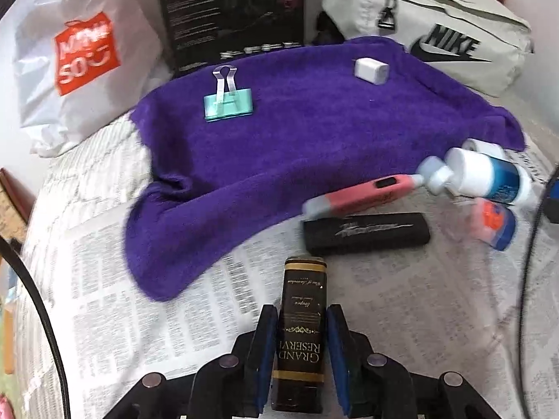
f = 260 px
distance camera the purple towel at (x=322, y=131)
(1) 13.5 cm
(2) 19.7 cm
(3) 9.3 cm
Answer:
2
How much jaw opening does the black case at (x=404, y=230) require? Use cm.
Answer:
2.1 cm
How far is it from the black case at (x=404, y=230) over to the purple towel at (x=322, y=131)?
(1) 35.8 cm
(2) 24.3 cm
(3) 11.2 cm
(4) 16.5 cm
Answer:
3
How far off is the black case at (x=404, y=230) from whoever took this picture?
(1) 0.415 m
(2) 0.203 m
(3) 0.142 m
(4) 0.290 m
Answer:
3
